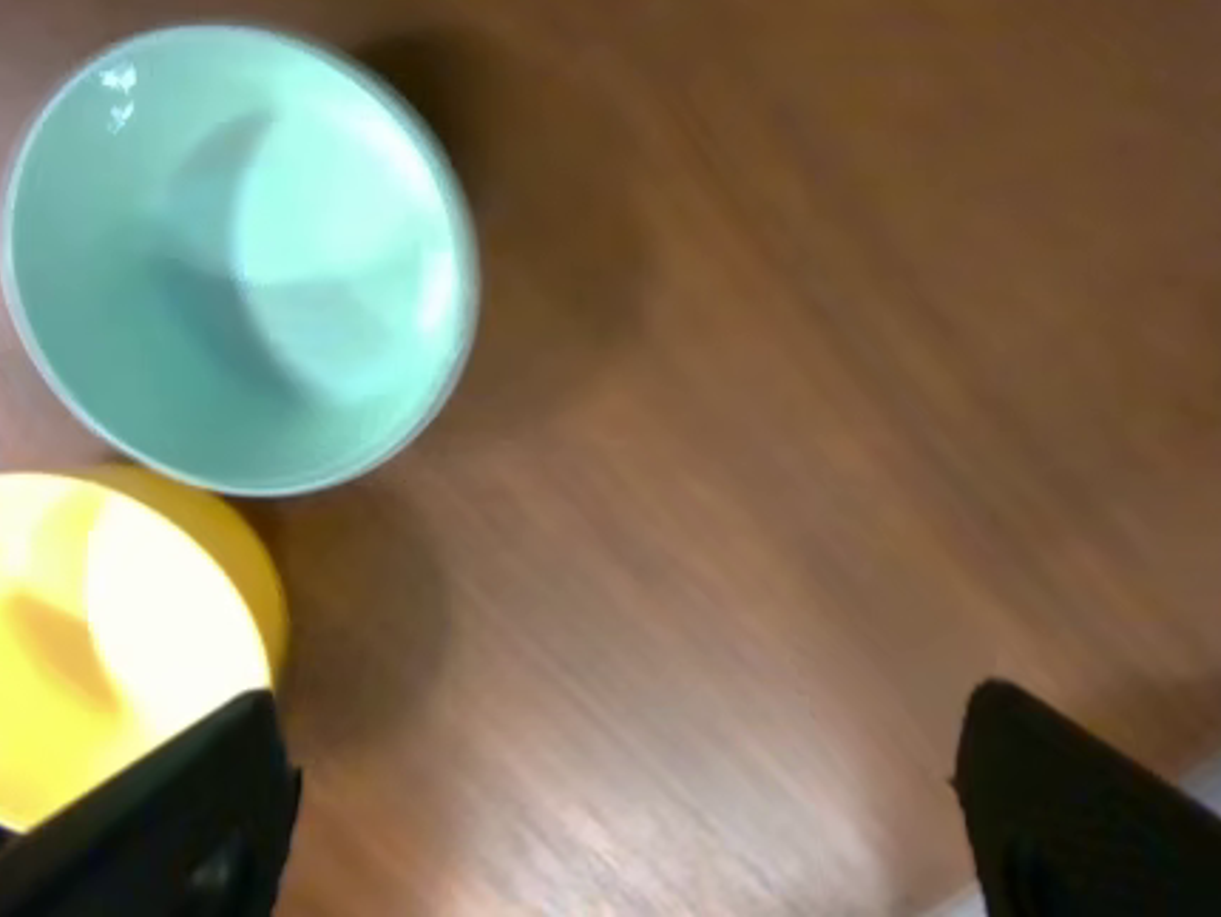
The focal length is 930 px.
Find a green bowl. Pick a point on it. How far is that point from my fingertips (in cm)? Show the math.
Where the fingertips would meet: pixel (626, 735), depth ≈ 9.5 cm
Green bowl: pixel (239, 239), depth ≈ 28.1 cm
Forward = object depth - fingertip depth = 28.1 - 9.5 = 18.6 cm
Right of the fingertips ≈ -12.0 cm
Down from the fingertips ≈ -8.6 cm
Total distance = √(forward² + right² + down²) = √(18.6² + (-12.0)² + (-8.6)²) = 23.7 cm
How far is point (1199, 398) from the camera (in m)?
0.292
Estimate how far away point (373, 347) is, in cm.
28.7
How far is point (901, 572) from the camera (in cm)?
30.9
